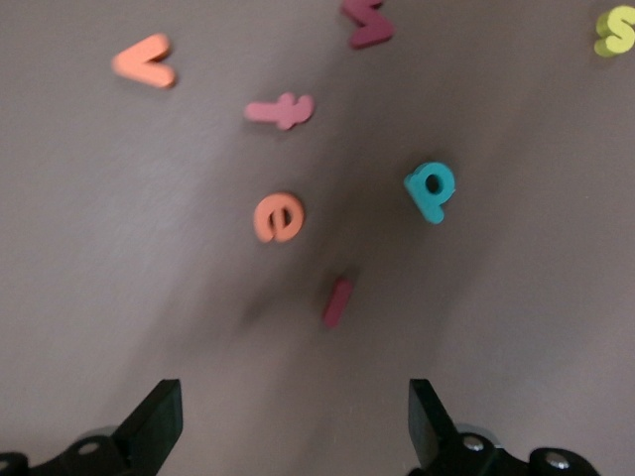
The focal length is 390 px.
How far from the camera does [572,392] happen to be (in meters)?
0.262

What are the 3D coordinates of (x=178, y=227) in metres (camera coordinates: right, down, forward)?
(-0.075, -0.008, 0.201)

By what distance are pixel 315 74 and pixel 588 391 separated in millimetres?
276

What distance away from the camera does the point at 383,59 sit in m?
0.205

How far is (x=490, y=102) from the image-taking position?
0.219m

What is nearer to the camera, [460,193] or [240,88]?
[240,88]

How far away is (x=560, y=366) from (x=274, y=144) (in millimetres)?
236

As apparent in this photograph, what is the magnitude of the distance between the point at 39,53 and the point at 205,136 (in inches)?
3.23

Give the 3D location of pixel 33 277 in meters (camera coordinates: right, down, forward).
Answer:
(-0.146, 0.018, 0.193)

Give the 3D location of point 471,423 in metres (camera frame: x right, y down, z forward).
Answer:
(0.100, 0.120, 0.252)

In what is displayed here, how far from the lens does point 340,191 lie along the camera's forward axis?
0.213 meters

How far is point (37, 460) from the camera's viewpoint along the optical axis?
209 mm

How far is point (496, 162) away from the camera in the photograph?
0.225 metres

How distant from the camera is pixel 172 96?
0.625 ft

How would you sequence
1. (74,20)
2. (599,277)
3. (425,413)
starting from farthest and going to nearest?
(599,277) > (74,20) > (425,413)

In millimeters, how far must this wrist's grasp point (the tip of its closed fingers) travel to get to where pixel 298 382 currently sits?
66

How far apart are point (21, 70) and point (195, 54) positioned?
3.13 inches

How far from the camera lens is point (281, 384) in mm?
225

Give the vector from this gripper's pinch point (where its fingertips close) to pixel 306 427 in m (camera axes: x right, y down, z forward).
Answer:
(0.002, 0.051, 0.068)

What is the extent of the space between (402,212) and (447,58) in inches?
3.48

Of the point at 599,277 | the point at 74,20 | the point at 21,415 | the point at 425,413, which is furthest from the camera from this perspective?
the point at 599,277

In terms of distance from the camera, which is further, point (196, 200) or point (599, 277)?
point (599, 277)

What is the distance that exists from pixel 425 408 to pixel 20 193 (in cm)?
20.6

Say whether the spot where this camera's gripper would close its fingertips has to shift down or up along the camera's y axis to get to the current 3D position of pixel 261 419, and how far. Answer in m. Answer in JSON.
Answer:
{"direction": "down", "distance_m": 0.043}

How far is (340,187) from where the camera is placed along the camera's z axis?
21.2 cm

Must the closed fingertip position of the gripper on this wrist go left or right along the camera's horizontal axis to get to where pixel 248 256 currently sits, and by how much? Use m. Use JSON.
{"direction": "left", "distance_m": 0.029}

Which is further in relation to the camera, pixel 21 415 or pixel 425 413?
pixel 21 415
